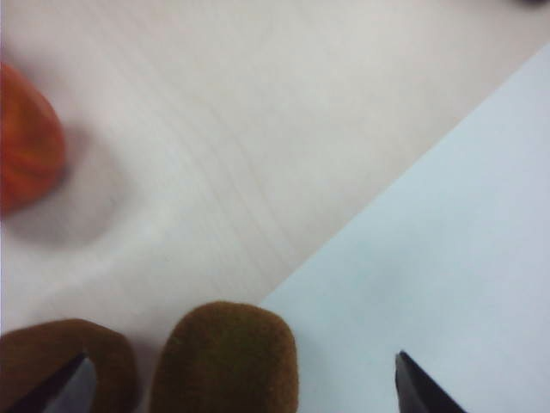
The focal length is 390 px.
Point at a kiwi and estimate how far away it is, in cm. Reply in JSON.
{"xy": [228, 361], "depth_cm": 14.4}
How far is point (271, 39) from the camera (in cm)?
23.6
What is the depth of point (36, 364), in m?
0.148
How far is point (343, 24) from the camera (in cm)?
23.5
